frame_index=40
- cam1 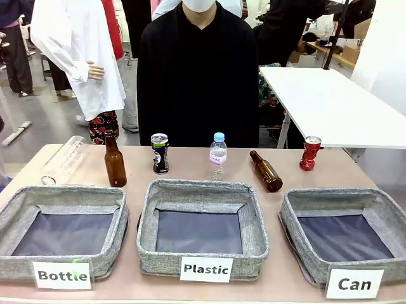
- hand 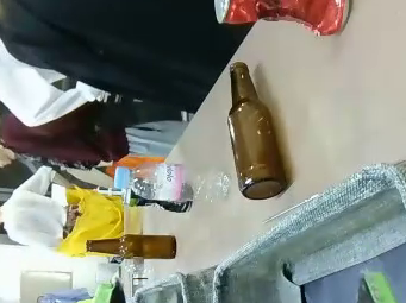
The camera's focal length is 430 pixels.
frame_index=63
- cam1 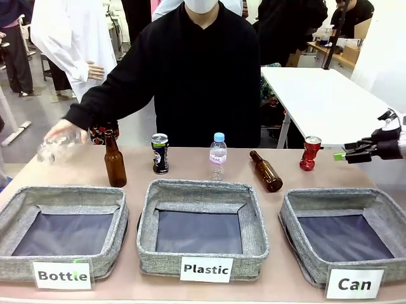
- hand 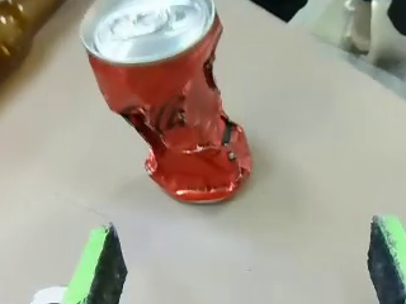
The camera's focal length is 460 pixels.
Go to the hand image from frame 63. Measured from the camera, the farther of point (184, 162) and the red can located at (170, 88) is point (184, 162).
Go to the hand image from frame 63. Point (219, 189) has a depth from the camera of 246 mm.
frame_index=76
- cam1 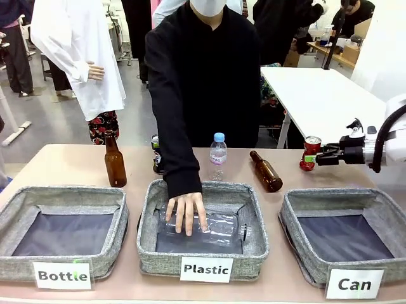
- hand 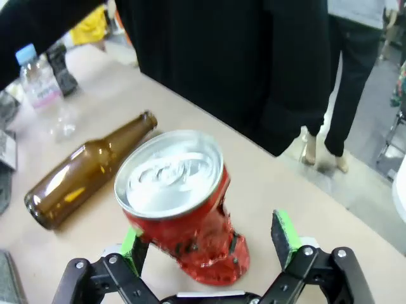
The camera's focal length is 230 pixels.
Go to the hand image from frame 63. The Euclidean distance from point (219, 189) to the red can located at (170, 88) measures 90 mm.
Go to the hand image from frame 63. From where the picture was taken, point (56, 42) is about 336 mm away.
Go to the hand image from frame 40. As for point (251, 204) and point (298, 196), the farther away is point (251, 204).
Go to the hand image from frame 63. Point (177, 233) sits 254 mm from the camera.
